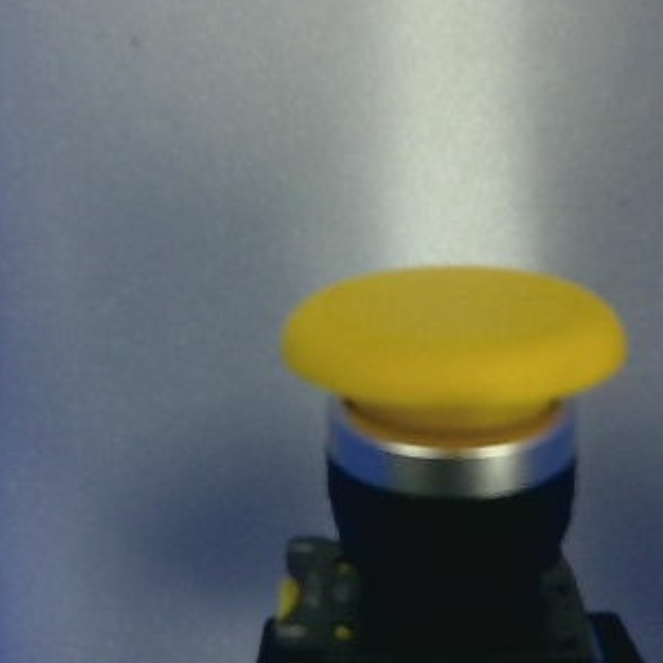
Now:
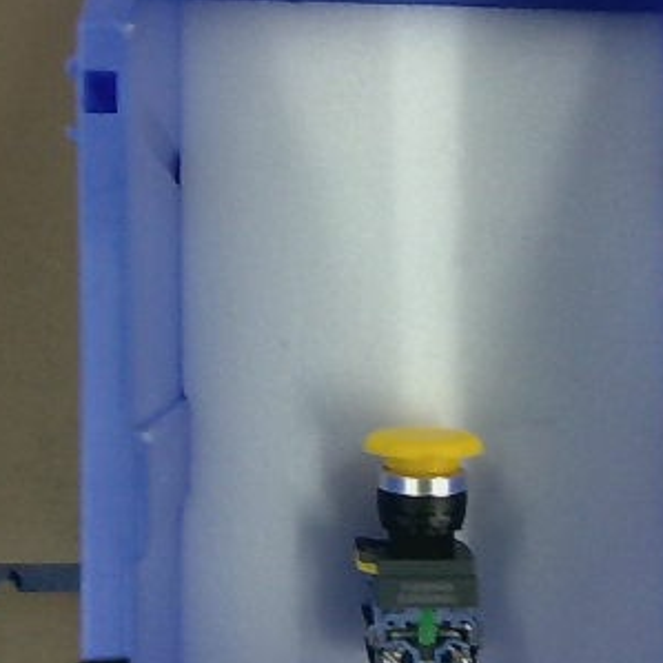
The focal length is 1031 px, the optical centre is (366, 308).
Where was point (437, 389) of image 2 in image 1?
[473, 128]
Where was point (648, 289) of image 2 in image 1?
out of view
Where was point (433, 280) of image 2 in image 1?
out of view
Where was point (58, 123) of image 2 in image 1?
out of view
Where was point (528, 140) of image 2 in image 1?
out of view
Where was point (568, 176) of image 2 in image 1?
out of view
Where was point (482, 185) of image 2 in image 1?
out of view
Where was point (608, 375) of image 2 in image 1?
out of view
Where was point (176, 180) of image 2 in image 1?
out of view
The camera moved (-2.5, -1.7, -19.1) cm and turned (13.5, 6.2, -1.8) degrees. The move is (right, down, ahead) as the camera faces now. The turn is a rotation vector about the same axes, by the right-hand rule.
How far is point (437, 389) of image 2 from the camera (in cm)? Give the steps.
Match in image 1: (473, 128)
Lens distortion: small
Without the rotation = (473, 128) rotated by (-13.5, -6.2, 1.8) degrees = (362, 375)
Disparity in x = 362 - 437 = -75 px
Pixels from centre = 362 - 366 = -4 px
Depth = (focal length * move right - pixels from centre * move ahead) / disparity = (1031 * (-2.5) - (-4) * (-19.1)) / (-75) = (-2577.5 - 76.4) / (-75) = -2653.9 / (-75) = 35.4 cm
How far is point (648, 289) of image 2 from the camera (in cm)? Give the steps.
Match in image 1: out of view, so can't triangulate
Depth ≈ 36.4 cm
